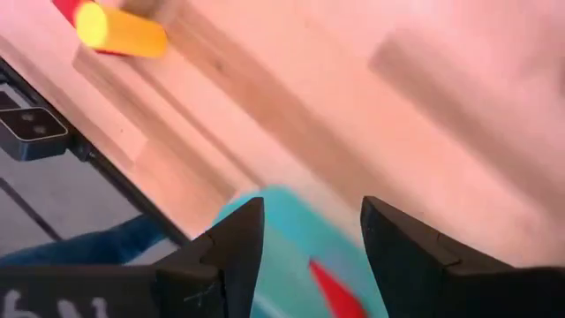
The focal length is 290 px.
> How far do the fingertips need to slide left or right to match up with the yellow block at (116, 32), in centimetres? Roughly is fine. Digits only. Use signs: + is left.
13
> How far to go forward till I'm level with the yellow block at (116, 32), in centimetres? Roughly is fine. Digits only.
12
